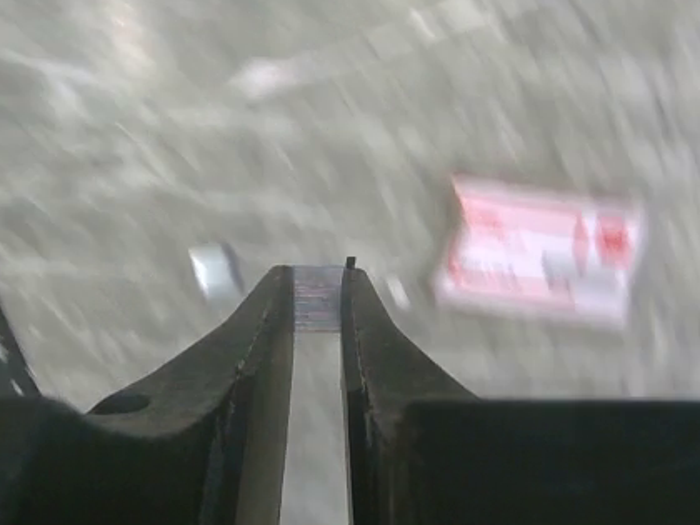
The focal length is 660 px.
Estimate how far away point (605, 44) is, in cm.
22.1
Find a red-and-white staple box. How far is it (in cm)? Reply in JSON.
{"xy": [540, 247], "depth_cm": 22.0}
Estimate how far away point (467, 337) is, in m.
0.236
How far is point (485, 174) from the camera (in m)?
0.227
